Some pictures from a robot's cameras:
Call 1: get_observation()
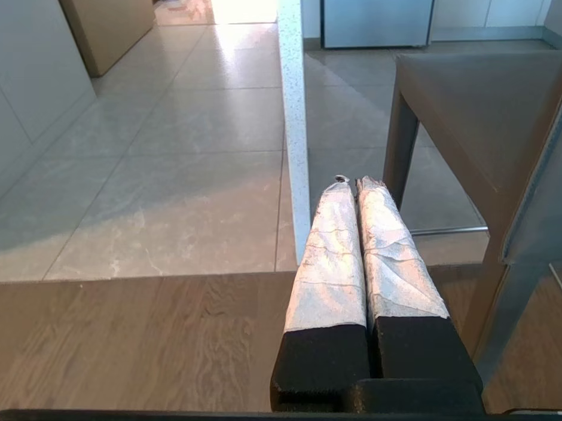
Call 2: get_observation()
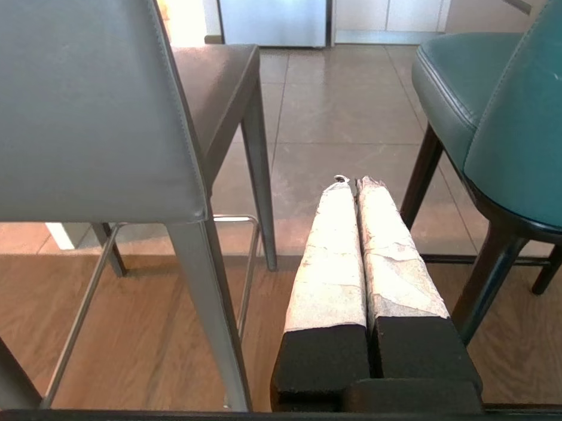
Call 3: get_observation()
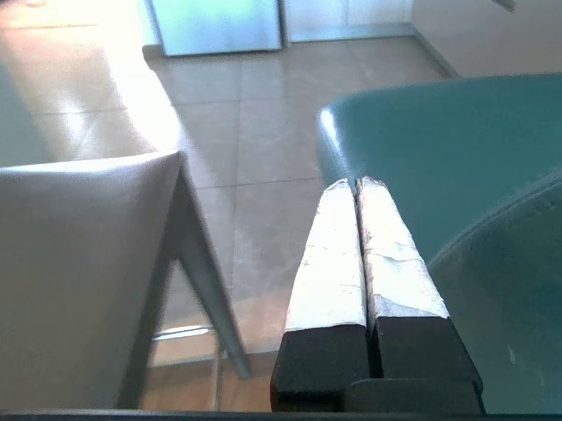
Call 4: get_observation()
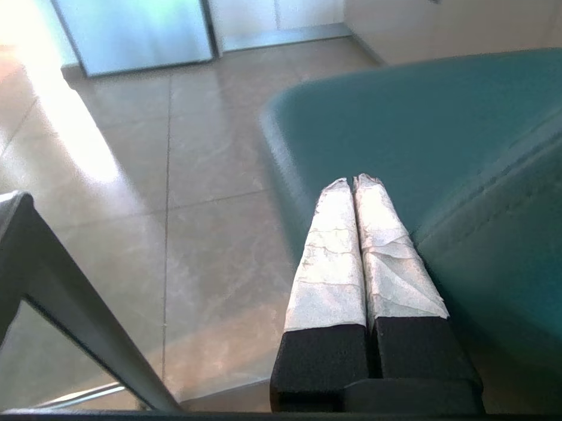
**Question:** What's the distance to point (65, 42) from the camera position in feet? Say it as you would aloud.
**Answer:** Six feet.

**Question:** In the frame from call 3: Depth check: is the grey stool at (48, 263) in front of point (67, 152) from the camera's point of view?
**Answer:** Yes.

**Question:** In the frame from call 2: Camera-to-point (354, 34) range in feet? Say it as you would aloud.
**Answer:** Seven feet.

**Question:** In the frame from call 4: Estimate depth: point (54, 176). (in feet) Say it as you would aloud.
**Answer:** Four feet.

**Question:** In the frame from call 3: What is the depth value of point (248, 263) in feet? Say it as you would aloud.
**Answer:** Three feet.

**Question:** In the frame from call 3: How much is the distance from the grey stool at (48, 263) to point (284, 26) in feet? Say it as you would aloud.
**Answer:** Six feet.

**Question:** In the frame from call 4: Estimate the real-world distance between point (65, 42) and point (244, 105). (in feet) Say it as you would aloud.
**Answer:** Three feet.

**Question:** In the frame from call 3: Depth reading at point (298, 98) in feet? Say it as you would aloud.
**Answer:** Five feet.

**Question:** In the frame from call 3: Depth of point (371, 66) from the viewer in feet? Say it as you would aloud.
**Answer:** Six feet.

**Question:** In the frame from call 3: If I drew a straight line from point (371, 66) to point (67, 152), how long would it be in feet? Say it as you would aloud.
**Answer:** Four feet.

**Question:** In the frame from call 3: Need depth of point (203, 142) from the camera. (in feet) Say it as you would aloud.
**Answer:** Five feet.

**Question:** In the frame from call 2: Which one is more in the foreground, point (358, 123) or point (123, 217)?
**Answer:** Point (123, 217).

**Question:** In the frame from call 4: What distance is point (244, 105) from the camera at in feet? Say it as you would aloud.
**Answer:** Five feet.

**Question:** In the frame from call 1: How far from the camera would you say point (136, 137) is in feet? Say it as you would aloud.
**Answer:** Five feet.

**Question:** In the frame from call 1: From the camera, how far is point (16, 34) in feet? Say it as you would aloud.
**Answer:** Five feet.

